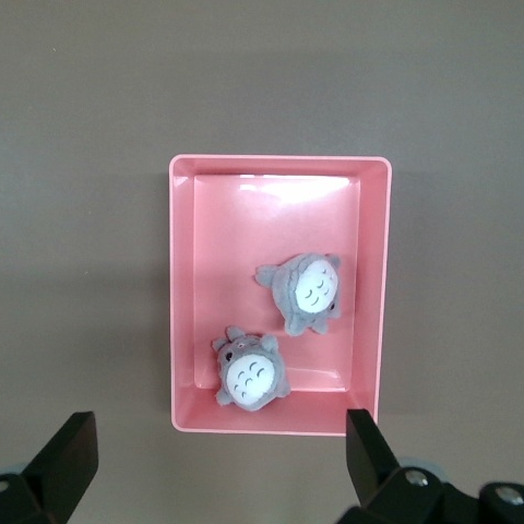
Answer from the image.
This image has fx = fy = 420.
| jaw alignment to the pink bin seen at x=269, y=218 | 4.1 centimetres right, 7.2 centimetres up |
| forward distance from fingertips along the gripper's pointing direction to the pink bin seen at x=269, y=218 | 40.8 centimetres |
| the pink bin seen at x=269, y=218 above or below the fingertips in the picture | above |
